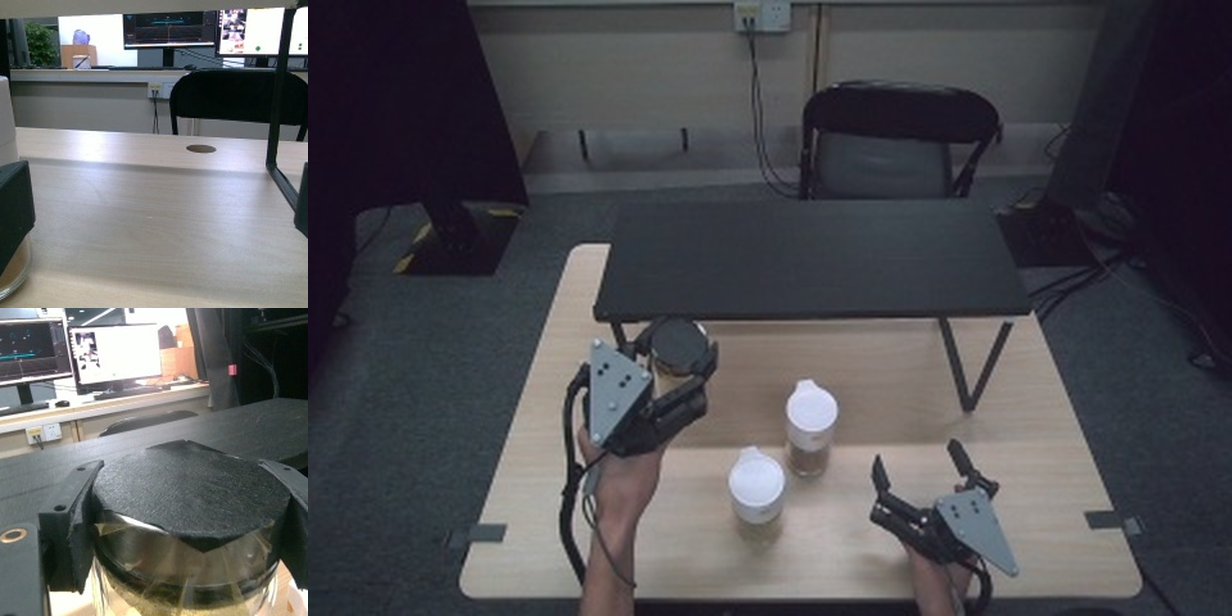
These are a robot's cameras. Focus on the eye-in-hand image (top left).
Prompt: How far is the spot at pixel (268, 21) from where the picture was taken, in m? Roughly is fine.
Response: Around 1.62 m.

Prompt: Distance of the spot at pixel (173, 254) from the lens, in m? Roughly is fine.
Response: Around 0.21 m.

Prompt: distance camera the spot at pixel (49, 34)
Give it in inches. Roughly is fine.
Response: Around 165 in.

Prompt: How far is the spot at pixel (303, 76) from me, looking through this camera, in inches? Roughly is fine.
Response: Around 57 in.

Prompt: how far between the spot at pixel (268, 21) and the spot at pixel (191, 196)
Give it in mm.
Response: Around 1657 mm.

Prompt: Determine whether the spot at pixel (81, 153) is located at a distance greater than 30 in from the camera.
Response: No.

